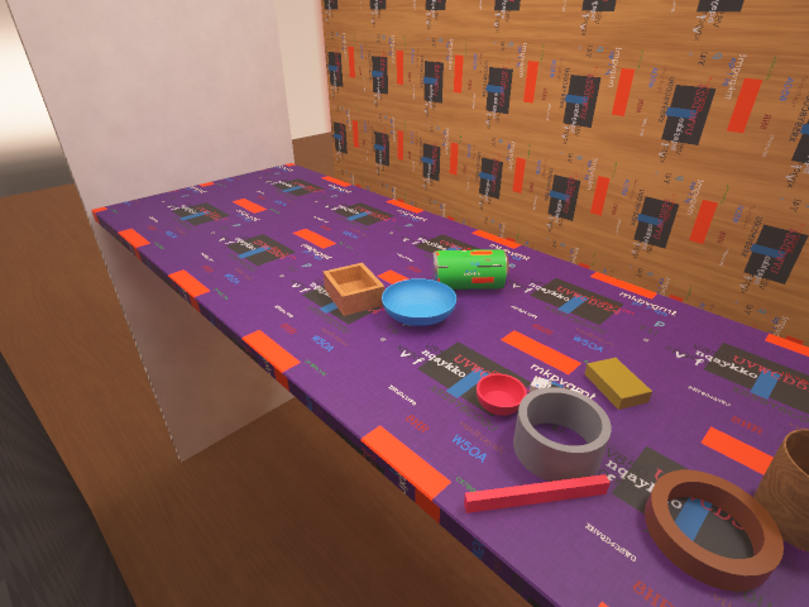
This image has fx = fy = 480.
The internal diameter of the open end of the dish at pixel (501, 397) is 2.1 in.
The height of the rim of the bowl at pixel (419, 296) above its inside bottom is 1.2 in.
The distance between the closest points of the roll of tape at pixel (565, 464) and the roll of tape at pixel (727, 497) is 2.0 in.
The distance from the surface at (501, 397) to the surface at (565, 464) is 5.2 in.
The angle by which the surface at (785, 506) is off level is 88 degrees.
